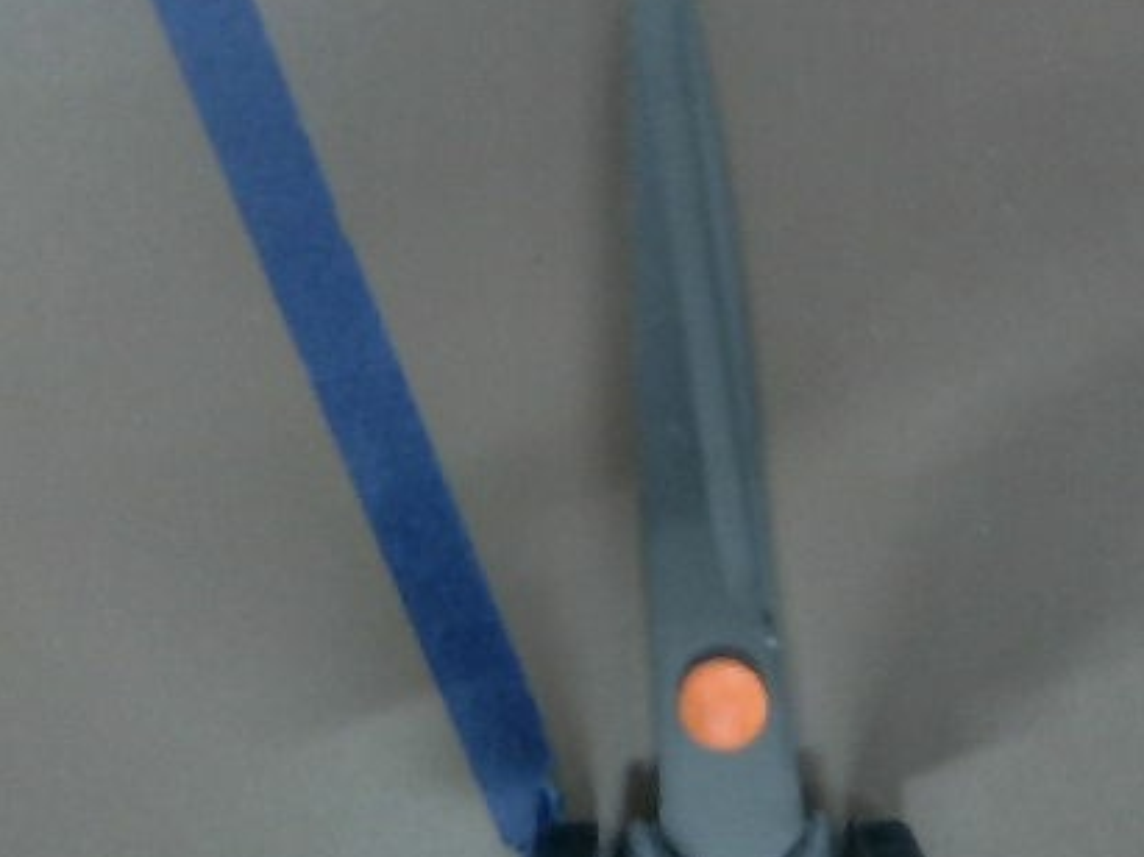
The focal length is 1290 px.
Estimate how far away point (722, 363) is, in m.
0.143
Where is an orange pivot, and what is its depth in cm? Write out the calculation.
Location: (722, 697)
Edge pixels: (725, 655), (725, 752)
Size in pixels = 752 - 655 = 97 px
Real size ≈ 1.1 cm
Distance from the camera = focal length · real size / size in pixels = 1290 · 1.1 / 97 = 14.6 cm
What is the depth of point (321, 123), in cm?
14.0
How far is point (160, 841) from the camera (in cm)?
15.2
